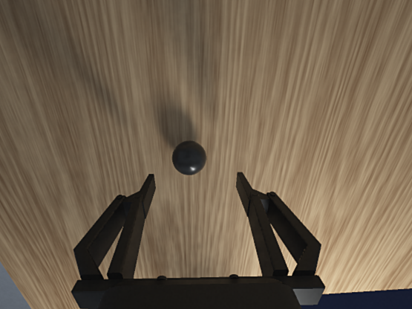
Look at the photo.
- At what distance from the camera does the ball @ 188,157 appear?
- 7.0 in
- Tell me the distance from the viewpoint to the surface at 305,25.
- 6.7 in
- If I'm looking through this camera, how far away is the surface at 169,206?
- 9.8 in
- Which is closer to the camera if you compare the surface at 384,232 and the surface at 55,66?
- the surface at 55,66
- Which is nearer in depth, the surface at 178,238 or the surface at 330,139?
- the surface at 330,139
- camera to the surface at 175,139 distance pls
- 8.1 in
